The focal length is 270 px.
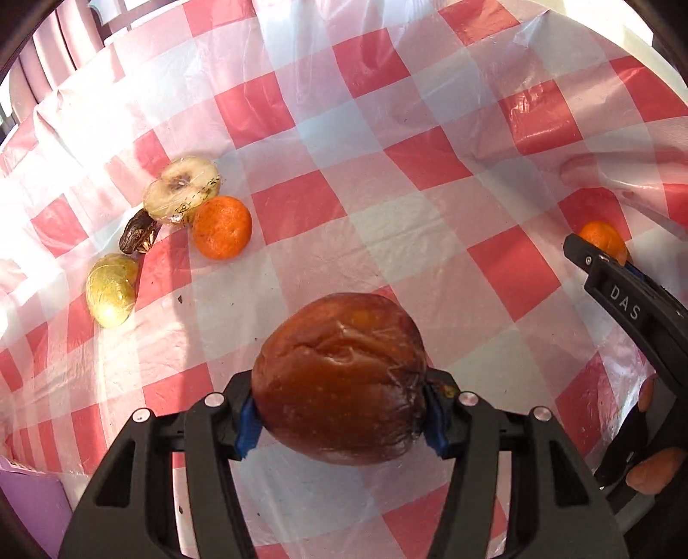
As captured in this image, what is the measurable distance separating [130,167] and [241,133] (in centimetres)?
9.2

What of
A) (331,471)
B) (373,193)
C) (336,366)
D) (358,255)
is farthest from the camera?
(373,193)

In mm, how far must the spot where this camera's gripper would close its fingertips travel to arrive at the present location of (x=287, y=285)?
45

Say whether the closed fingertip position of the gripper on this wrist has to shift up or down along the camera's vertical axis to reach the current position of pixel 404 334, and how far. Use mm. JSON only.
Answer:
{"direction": "up", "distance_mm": 19}

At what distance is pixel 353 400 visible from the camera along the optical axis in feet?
0.215

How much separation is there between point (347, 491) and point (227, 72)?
252mm

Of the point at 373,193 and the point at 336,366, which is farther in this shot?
the point at 373,193

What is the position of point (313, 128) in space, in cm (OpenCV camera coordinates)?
(-2.3, -12.1, 18.2)

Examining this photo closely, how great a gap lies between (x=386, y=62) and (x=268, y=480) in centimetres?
27.8

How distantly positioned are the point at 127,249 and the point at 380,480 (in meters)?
0.204

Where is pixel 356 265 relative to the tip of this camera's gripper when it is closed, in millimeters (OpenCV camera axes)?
(8, -44, 10)

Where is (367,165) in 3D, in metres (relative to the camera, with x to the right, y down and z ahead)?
(0.018, -0.085, 0.176)

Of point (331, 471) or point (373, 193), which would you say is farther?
point (373, 193)

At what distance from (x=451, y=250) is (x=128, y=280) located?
8.31 inches

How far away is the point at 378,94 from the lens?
17.2cm

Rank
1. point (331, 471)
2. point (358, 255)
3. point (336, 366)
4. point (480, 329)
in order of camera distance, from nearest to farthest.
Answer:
point (336, 366)
point (331, 471)
point (480, 329)
point (358, 255)

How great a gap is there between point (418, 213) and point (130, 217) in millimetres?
223

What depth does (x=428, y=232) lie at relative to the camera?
0.147 m

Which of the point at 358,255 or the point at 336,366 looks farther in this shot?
the point at 358,255

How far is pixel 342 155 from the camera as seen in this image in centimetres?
18.2

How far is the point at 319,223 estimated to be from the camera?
15.4 centimetres

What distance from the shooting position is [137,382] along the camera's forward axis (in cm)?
11.5

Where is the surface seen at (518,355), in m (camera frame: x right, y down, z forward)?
(0.091, 0.037, 0.111)

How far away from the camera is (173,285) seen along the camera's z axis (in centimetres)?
14.2

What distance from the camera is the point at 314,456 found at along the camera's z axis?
70 millimetres

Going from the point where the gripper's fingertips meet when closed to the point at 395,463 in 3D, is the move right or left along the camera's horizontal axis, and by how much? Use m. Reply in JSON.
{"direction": "right", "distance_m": 0.023}

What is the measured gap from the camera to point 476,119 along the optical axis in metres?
0.159
